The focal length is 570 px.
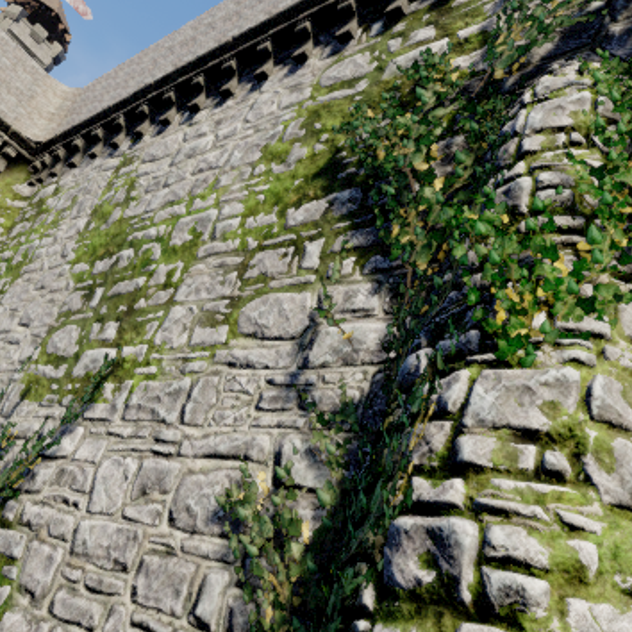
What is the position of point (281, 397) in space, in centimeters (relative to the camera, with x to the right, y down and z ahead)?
(-43, 93, 662)

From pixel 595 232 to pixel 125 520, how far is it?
5967mm

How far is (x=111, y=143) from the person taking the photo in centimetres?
1425

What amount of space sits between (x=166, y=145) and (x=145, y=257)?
143 inches

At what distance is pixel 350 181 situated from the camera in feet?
26.6

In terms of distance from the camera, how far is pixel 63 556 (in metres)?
7.19

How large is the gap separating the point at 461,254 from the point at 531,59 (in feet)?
13.2

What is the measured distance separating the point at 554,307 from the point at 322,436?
2644 mm

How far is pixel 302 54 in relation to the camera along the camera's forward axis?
10.8 m

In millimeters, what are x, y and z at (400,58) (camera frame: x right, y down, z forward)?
(1314, -4112, 9108)

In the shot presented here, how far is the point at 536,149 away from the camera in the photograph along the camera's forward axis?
5.67 m

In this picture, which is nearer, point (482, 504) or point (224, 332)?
point (482, 504)

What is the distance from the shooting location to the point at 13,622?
7.04 metres

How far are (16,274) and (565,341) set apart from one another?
43.4 feet

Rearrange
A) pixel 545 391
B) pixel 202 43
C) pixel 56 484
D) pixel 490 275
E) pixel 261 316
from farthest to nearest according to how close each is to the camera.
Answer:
pixel 202 43, pixel 56 484, pixel 261 316, pixel 490 275, pixel 545 391

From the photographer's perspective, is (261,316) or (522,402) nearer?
(522,402)

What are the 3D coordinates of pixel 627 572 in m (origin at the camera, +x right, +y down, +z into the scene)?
(1.67, 1.38, 3.29)

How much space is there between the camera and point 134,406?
8.06 meters

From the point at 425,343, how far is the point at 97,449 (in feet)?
17.2

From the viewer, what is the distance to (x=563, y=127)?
18.7ft

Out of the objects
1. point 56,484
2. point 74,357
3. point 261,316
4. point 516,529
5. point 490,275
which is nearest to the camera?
point 516,529

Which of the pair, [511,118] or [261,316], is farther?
[261,316]

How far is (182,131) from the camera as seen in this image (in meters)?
12.5
